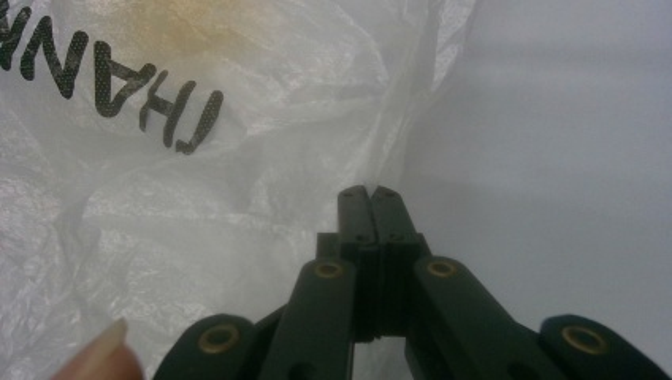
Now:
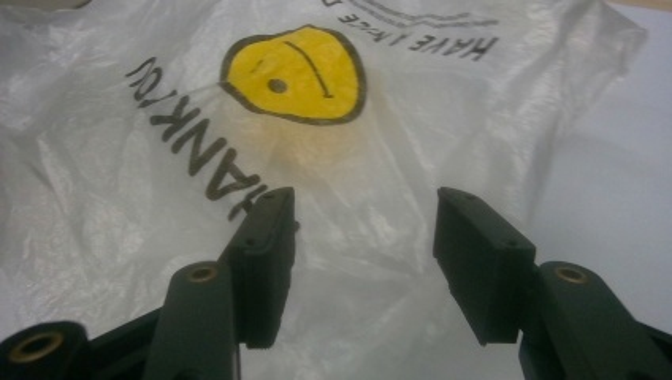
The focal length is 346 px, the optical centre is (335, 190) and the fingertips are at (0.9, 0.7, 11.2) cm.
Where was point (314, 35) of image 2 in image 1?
out of view
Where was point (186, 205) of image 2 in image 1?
[84, 136]
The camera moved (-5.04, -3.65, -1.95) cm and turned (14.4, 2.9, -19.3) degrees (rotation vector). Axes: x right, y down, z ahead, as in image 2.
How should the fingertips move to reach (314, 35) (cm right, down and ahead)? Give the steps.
Match in image 1: out of view, so can't triangulate
Estimated depth: about 25.6 cm
Right of the camera = (x - centre x) * depth / focal length = (314 - 335) * 25.6 / 346 = -1.6 cm
Down from the camera = (y - centre y) * depth / focal length = (35 - 190) * 25.6 / 346 = -11.5 cm
Offset = (right, down, depth) - fingertips = (-1.6, -11.5, 25.6) - (0.9, 0.7, 11.2) = (-2.5, -12.2, 14.4) cm
Between the fingers? no
